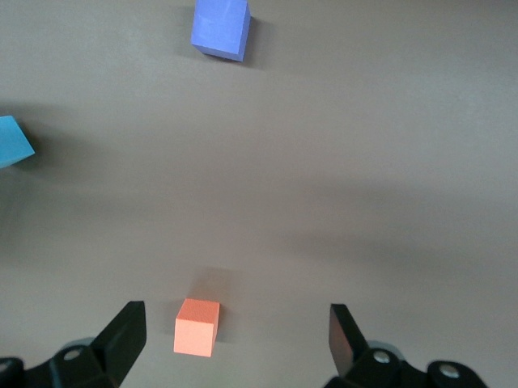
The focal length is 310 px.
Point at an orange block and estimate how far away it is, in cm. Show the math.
Pixel: (197, 326)
Edge pixels: (193, 355), (199, 300)
Apparent size = √((199 - 193)² + (355 - 300)²) = 55 px
Real size ≈ 8.5 cm
Depth = focal length · real size / apparent size = 310 · 8.5 / 55 = 47.9 cm
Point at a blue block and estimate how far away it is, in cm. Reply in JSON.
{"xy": [12, 141], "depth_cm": 44.0}
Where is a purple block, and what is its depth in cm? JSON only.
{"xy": [221, 27], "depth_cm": 37.4}
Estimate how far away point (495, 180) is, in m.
0.47
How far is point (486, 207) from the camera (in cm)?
48.3
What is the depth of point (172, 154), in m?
0.47
